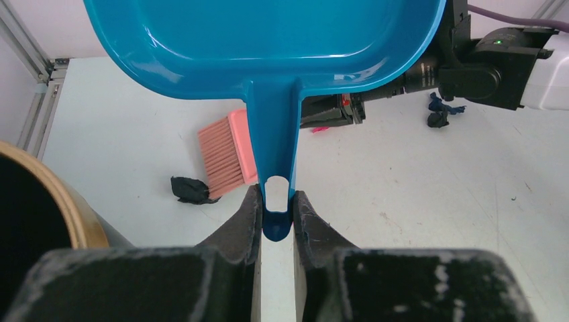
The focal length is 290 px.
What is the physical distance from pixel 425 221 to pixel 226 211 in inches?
11.88

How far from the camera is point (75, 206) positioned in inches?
5.30

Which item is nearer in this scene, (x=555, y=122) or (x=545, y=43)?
(x=545, y=43)

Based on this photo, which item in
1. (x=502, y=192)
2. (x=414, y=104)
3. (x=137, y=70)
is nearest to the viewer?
(x=137, y=70)

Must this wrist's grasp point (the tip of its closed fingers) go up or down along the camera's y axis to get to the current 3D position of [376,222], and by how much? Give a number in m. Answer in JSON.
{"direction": "down", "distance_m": 0.072}

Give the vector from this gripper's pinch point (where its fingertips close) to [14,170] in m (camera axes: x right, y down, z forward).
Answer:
(-0.148, -0.013, 0.008)

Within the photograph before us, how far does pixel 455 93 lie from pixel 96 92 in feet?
1.888

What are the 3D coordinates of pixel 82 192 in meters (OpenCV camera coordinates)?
(-0.294, 0.044, 0.414)

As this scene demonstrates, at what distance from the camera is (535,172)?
1.692 feet

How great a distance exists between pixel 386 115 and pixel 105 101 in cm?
52.2

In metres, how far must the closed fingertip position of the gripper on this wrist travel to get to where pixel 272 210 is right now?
0.025

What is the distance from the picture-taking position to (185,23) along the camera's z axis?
0.112m

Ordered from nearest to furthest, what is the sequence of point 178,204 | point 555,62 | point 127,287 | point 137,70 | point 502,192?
point 127,287, point 137,70, point 555,62, point 178,204, point 502,192

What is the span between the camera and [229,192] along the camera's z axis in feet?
1.431

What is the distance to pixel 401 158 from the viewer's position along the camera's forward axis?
19.84 inches

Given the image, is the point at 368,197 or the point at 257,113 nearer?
the point at 257,113

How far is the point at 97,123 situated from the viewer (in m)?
0.486

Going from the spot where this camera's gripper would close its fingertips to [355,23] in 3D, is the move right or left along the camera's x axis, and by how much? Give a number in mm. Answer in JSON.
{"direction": "right", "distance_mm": 29}

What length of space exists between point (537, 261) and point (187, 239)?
1.666 feet

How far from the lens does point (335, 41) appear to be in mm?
118

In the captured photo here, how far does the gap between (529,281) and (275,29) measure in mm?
504

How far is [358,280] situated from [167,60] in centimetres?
11.1

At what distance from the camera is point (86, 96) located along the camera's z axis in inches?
20.34

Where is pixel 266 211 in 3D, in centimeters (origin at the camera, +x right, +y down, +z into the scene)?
(-0.9, 2.1, 12.5)

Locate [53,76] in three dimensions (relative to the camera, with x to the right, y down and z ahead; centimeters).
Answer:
(-44.2, -16.3, 54.3)

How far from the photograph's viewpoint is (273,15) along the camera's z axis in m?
0.113
